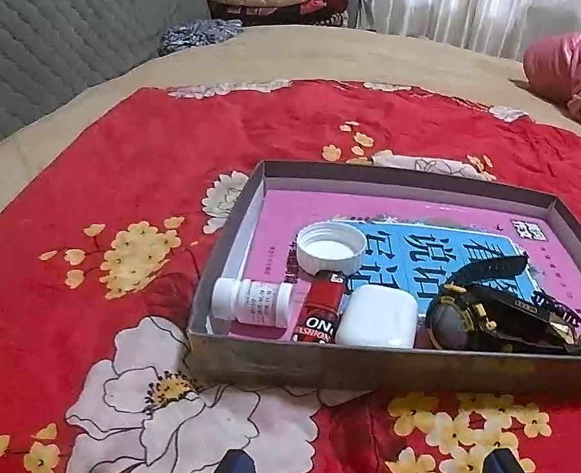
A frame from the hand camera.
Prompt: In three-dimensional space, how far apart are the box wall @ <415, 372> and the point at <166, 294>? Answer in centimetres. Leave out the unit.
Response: 16.4

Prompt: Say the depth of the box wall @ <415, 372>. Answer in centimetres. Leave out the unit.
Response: 20.2

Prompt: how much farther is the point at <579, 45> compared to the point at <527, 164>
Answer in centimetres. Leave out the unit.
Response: 34.1

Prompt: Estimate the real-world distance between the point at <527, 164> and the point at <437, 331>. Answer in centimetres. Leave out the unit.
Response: 40.9

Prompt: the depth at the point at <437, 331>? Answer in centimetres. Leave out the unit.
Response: 22.3

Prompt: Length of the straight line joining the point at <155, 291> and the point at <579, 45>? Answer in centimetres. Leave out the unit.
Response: 119.1

